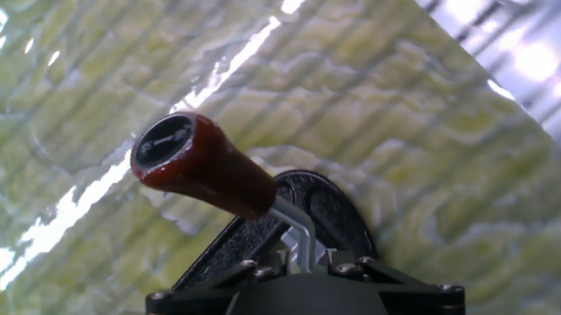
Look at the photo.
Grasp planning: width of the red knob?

approximately 3.7cm

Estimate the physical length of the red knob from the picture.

approximately 7.6cm

